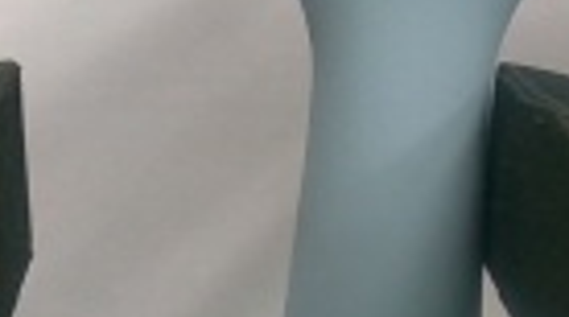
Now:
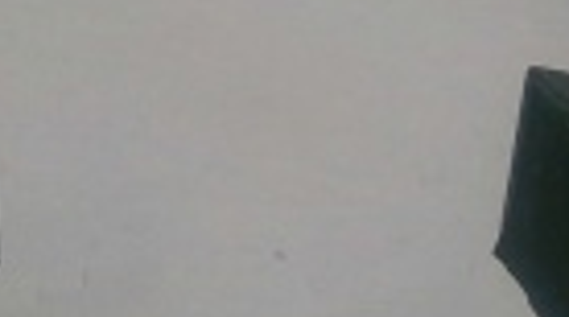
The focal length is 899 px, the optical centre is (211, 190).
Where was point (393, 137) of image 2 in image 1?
out of view
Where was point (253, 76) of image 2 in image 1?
out of view
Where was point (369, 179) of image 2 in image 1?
out of view
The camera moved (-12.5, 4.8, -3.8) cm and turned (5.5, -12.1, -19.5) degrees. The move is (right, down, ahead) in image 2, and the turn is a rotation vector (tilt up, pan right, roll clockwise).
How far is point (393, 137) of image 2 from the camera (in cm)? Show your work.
In image 1: out of view, so can't triangulate
Estimated depth ≈ 22.9 cm
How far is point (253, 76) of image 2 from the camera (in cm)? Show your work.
In image 1: out of view, so can't triangulate
Estimated depth ≈ 24.0 cm
